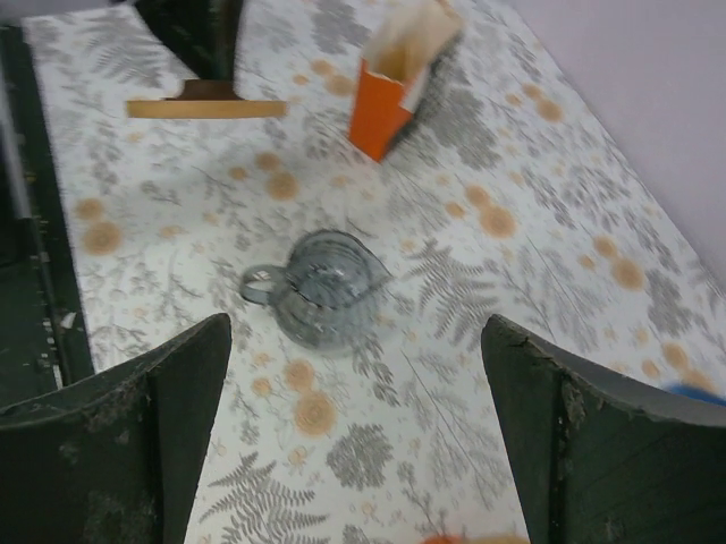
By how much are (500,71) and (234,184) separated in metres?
0.430

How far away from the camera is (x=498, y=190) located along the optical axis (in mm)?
568

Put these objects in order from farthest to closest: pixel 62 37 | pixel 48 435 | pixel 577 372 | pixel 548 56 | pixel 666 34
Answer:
pixel 548 56 > pixel 62 37 > pixel 666 34 > pixel 577 372 > pixel 48 435

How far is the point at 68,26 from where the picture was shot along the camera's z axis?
581 millimetres

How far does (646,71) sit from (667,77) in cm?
3.0

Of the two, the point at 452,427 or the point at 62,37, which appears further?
the point at 62,37

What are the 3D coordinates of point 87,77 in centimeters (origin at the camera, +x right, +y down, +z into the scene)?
(-34.3, -24.6, 55.2)

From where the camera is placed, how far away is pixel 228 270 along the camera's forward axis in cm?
47.6

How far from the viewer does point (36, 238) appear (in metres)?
0.462

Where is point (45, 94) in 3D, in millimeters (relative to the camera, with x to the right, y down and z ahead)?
(-382, -217, 534)

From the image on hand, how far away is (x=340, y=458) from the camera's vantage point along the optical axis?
0.415 meters

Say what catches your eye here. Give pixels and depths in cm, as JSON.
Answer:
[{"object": "orange box", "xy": [383, 108], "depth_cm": 48.0}]

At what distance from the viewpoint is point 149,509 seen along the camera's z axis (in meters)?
0.093

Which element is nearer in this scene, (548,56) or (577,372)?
(577,372)

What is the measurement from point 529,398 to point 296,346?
36.1cm

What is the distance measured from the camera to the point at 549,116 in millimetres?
635

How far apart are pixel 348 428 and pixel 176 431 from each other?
0.342 meters

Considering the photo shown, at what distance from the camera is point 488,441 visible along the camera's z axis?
0.440 m
